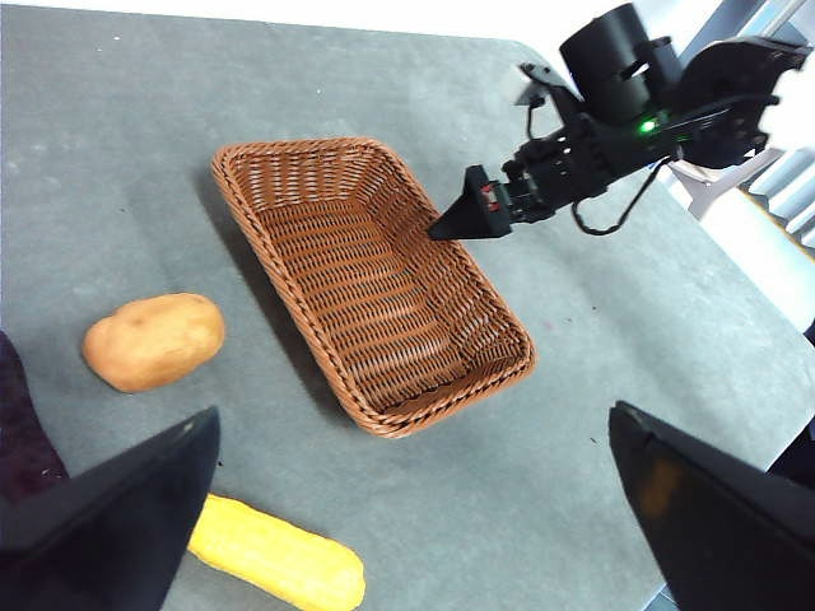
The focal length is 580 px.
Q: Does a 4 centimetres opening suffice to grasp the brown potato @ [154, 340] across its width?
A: no
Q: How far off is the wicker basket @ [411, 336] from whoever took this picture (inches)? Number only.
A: 21.3
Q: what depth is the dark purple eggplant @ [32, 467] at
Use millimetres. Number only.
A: 329
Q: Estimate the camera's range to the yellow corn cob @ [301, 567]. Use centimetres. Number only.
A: 34.4
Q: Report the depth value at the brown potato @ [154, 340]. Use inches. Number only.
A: 15.2
